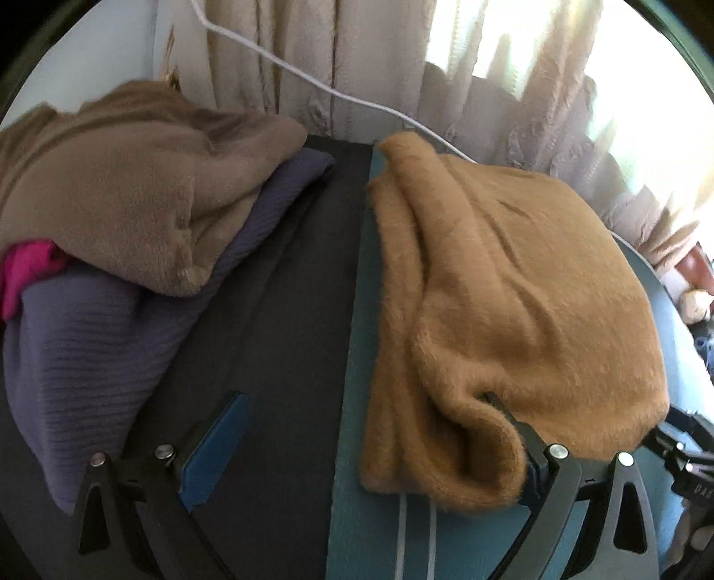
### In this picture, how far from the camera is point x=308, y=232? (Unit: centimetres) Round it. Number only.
21

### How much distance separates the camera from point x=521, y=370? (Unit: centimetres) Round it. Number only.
9

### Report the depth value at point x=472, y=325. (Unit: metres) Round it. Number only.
0.10

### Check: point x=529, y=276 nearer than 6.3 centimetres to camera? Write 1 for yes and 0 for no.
0

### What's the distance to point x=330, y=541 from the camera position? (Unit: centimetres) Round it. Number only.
8

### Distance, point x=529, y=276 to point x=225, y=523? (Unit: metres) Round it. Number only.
0.18

